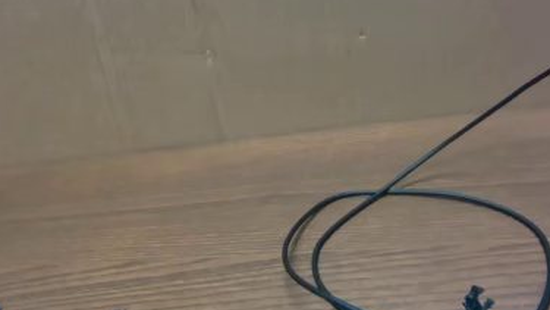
How far away from the viewer does point 24,238 sit? -> Close to 50.4 centimetres.
How far away from the viewer does point 11,174 sit? -> Close to 68.2 centimetres.
How far away from the viewer does point 203,80 sit? -> Close to 62.5 centimetres.
How far away from the viewer does point 113,268 sit? -> Close to 43.1 centimetres.
How far away from the viewer does point 18,290 sit? -> Close to 42.2 centimetres.
